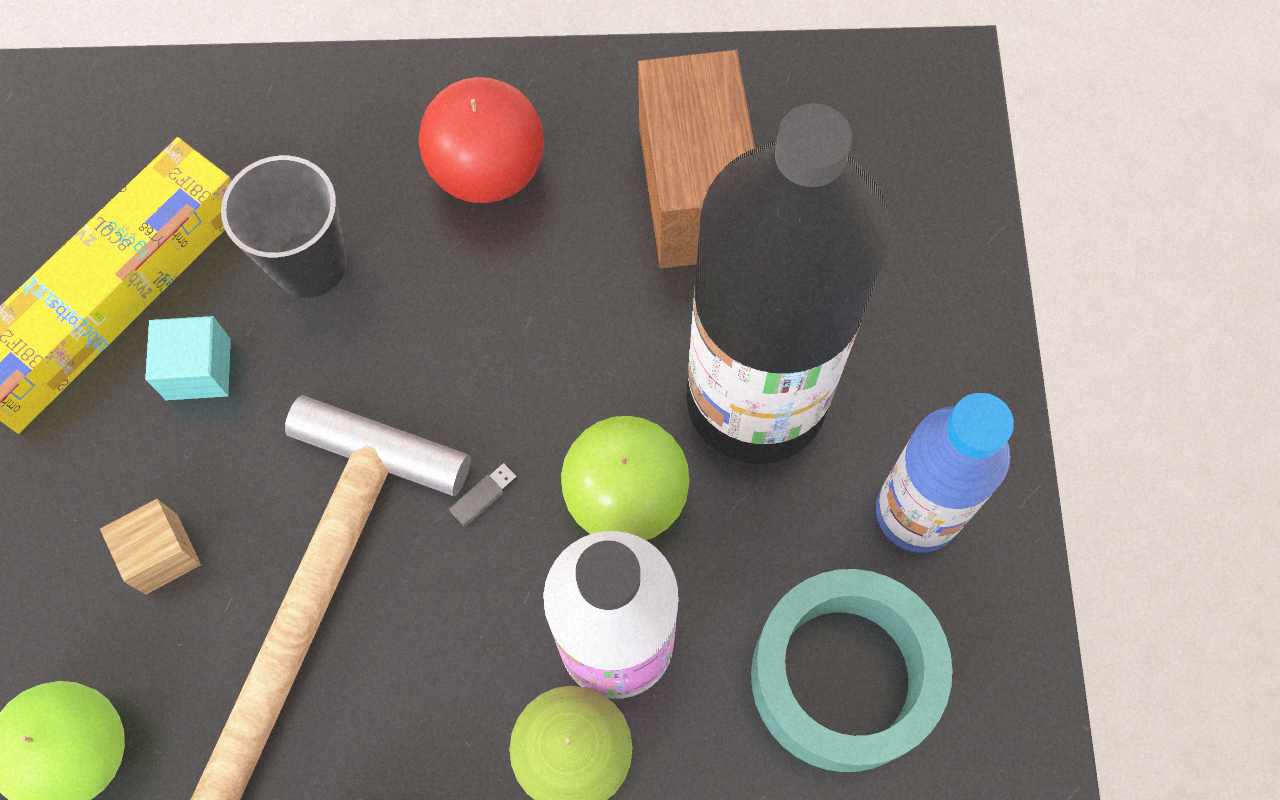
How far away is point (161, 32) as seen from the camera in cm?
194.9

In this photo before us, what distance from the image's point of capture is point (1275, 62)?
1.92 meters

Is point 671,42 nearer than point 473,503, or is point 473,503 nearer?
point 473,503

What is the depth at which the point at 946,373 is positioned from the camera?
84.6 centimetres

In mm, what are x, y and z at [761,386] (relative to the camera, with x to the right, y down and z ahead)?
(63, -7, 701)

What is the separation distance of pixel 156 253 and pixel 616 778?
1.398 ft

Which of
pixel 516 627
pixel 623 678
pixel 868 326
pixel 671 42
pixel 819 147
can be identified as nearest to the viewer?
pixel 819 147

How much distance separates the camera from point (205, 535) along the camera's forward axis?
813 mm

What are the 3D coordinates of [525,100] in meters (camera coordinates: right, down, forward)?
(-0.072, -0.189, 0.850)

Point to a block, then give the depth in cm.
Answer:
(150, 547), 77.4 cm

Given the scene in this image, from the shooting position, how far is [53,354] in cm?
81.4

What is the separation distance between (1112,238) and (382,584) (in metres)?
1.34

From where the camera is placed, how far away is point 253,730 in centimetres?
75.1

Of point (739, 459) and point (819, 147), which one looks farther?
point (739, 459)

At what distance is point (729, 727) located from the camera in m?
0.77

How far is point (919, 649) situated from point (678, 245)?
28.5cm

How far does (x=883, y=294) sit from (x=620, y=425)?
8.22 inches

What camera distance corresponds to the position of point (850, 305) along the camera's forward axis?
62.0cm
